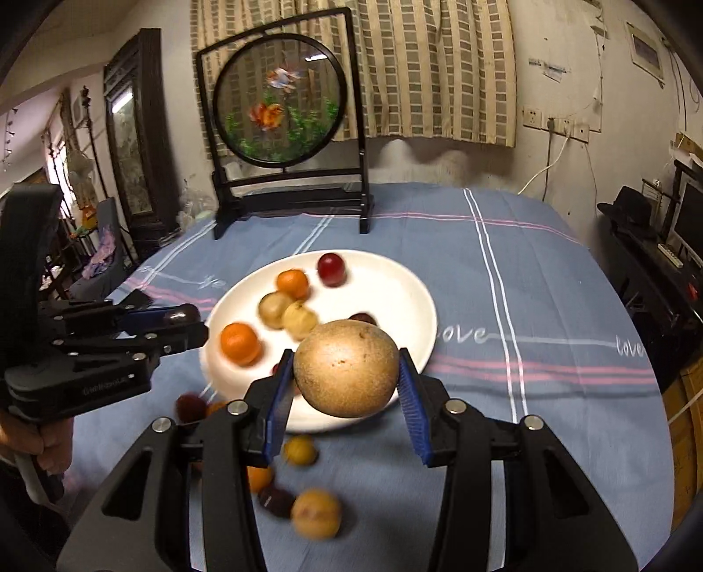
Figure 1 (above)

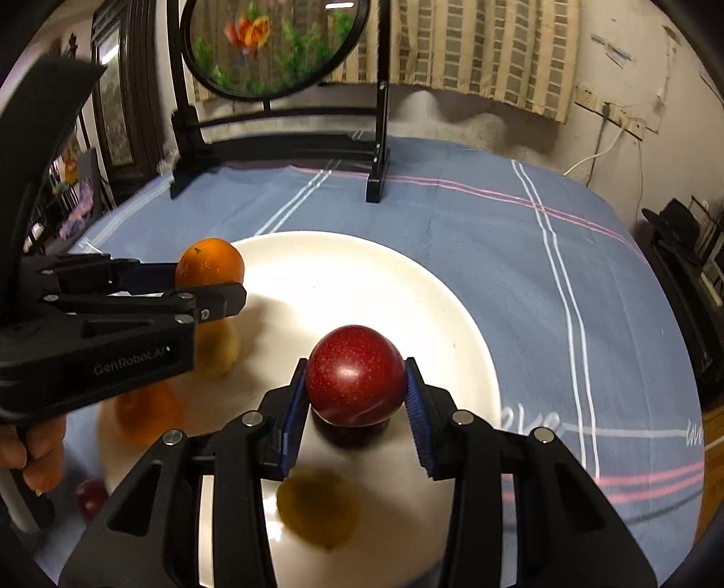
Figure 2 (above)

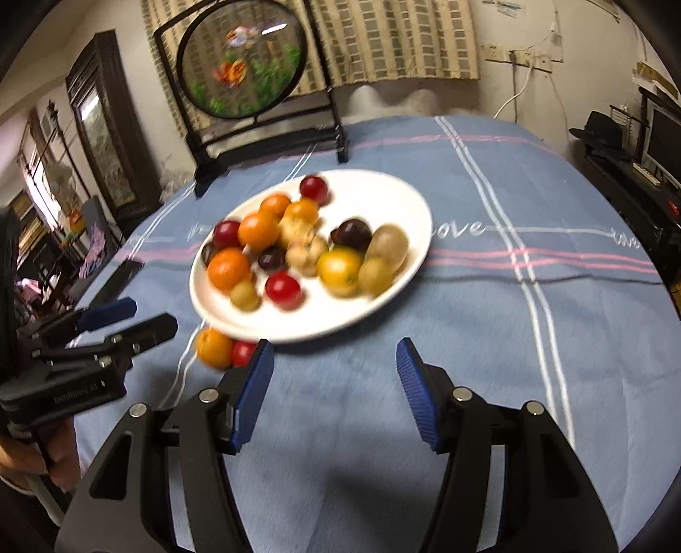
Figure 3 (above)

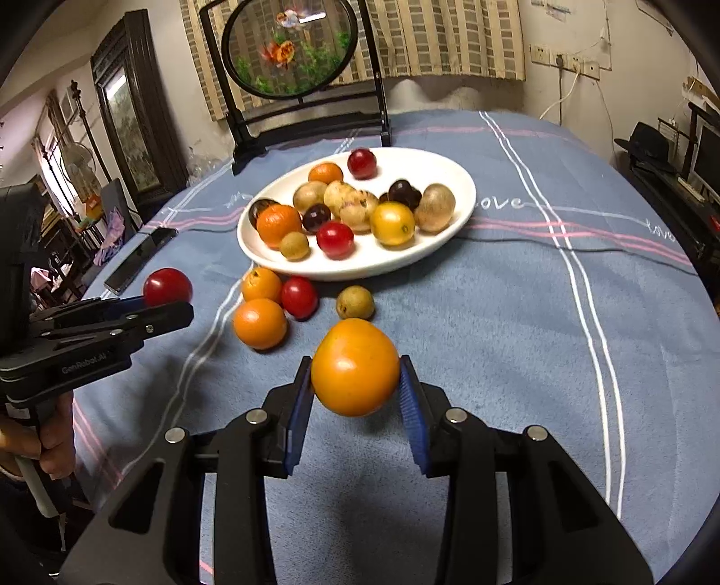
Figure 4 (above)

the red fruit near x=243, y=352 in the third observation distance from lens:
18.1 cm
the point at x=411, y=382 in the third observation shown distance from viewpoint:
9.4 cm
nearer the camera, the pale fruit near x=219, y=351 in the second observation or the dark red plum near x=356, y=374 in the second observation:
the dark red plum
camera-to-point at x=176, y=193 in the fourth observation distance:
132.6 cm
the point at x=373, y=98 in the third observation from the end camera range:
80.2 cm
